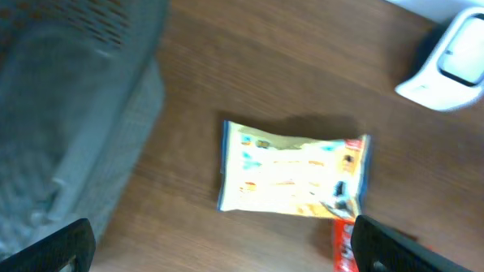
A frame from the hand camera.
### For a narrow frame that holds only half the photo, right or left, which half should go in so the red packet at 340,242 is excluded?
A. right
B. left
B.

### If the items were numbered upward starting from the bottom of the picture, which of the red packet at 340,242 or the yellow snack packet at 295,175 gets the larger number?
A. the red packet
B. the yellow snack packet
B.

